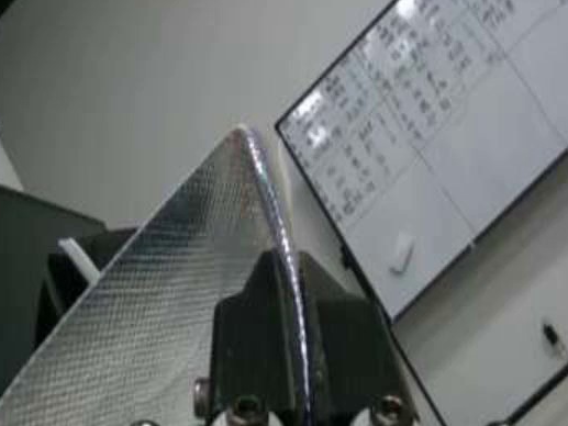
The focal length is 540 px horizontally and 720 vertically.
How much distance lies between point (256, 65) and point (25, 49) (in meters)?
1.330

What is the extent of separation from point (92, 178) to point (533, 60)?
86.14 inches

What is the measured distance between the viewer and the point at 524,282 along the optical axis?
8.981 feet

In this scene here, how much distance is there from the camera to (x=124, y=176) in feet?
9.326

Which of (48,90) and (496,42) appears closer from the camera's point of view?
(496,42)

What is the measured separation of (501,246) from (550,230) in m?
0.238

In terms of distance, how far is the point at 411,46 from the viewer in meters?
2.508

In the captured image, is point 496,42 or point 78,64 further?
point 78,64

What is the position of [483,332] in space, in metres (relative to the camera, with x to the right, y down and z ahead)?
(0.999, 0.455, 2.743)

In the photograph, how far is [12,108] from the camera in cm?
295.3

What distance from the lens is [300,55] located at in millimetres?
2771

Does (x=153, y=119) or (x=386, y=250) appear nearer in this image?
(x=386, y=250)

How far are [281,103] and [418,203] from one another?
78.5cm

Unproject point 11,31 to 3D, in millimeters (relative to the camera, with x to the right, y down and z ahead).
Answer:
(-1551, -776, 2988)

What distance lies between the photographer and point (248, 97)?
2789mm

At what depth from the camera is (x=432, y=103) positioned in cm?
247.8

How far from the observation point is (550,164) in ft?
7.901

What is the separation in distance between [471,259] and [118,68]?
1998 millimetres

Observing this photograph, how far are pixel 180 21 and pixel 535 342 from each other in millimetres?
2183

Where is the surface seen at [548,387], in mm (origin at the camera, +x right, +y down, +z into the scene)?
(1217, 607, 2522)

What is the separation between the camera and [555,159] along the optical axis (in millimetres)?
2408
